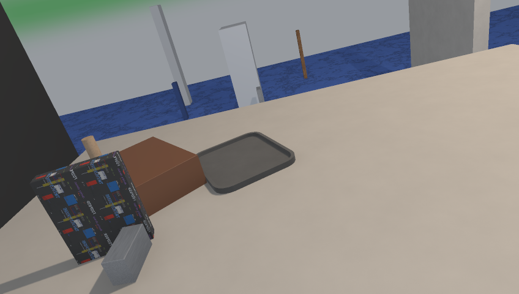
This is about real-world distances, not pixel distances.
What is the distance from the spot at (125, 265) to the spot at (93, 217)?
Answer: 8.8cm
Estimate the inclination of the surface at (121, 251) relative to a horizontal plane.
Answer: 0 deg
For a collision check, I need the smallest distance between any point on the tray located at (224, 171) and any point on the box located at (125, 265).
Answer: 12.6cm
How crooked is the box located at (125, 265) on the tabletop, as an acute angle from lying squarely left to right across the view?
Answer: 90 deg
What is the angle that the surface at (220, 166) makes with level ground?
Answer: 0 deg
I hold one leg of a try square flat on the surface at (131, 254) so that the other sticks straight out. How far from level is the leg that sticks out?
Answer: 0 deg
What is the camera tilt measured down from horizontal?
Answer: 24 deg
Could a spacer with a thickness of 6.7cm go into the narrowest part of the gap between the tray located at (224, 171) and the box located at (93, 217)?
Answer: yes
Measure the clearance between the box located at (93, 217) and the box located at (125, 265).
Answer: 0.5cm
